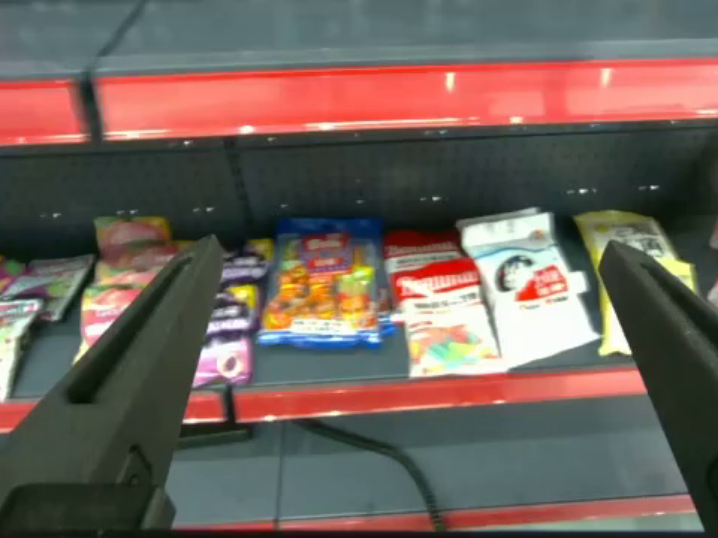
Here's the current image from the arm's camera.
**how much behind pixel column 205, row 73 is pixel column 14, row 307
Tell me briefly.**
by 37.4 cm

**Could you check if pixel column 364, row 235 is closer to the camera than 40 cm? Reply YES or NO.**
NO.

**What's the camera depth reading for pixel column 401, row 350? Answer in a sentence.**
It's 65.2 cm away.

